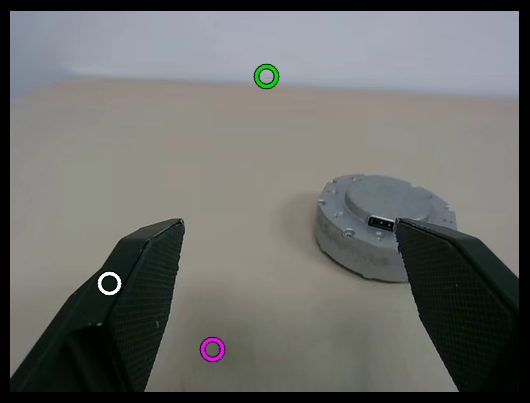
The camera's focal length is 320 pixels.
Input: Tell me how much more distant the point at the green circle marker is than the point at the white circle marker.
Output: 49.3 cm
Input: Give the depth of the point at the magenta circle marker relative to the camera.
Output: 14.3 cm
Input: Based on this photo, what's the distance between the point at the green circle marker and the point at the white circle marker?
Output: 55.0 cm
